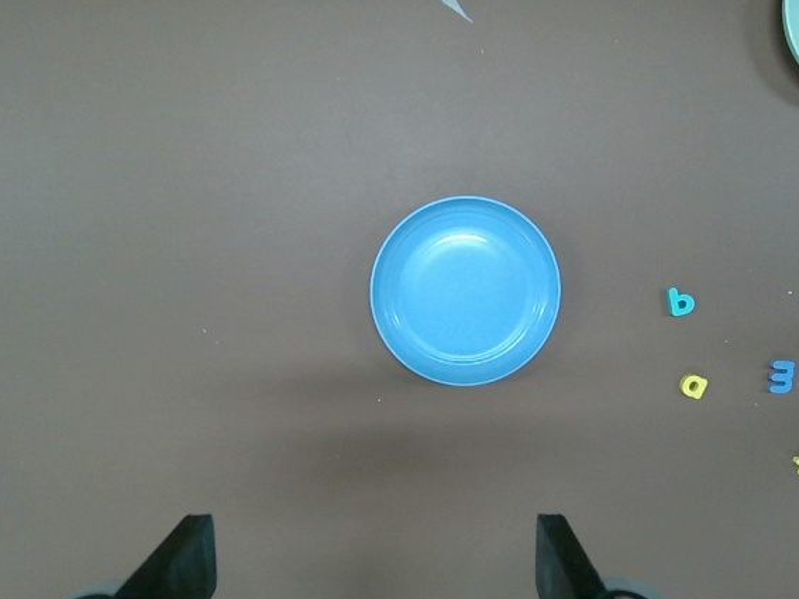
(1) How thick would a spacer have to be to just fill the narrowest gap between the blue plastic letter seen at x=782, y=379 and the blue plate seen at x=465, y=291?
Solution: 9.9 inches.
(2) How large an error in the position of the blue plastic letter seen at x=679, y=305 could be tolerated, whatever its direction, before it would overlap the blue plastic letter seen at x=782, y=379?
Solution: 4.4 inches.
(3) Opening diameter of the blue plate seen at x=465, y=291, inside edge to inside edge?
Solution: 7.2 inches.
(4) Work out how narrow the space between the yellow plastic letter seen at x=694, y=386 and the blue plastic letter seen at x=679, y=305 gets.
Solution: 2.6 inches.
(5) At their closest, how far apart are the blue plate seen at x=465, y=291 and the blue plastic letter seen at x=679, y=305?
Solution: 4.8 inches.
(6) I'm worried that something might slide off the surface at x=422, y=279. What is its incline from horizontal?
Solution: 4°.
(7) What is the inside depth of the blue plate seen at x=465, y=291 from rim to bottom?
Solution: 0.7 inches.
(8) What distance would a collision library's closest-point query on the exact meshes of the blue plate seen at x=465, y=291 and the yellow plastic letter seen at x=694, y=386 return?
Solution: 6.4 inches.
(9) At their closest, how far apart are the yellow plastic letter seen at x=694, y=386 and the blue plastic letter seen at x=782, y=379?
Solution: 2.7 inches.
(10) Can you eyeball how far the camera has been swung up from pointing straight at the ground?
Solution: 6°.
